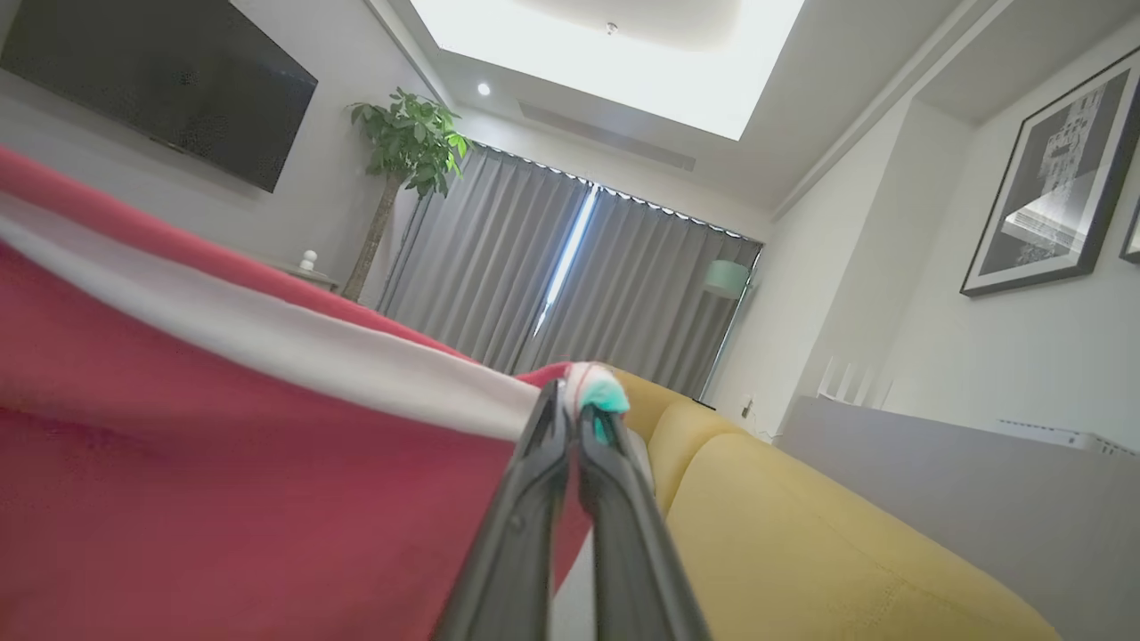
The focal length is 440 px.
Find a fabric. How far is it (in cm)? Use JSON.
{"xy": [488, 234], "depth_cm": 388.9}
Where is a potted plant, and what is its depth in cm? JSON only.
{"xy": [413, 139], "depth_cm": 306.1}
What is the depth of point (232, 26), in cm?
196.4
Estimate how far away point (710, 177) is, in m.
3.449
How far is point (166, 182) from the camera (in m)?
2.005
